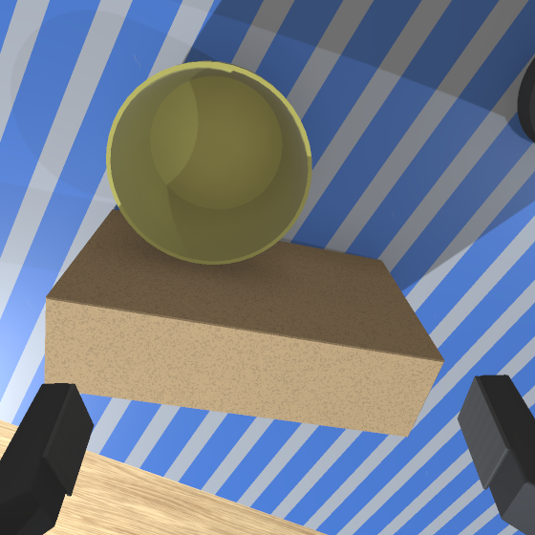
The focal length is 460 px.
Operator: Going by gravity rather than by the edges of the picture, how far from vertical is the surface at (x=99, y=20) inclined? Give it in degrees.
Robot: Roughly 90°
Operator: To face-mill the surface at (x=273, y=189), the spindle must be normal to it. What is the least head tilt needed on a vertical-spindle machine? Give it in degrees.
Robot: Roughly 75°
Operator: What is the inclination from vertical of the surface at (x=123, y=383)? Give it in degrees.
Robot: Roughly 90°
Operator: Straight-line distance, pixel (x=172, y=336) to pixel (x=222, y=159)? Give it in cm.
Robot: Roughly 15.3 cm
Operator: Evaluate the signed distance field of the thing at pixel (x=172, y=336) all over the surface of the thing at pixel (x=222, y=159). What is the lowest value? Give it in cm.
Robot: Roughly 0.6 cm
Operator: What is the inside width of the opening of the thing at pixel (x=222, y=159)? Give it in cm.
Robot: Roughly 11.9 cm
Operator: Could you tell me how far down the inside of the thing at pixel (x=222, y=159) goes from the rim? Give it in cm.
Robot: Roughly 7.5 cm
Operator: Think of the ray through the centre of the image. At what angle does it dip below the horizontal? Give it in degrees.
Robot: Roughly 63°
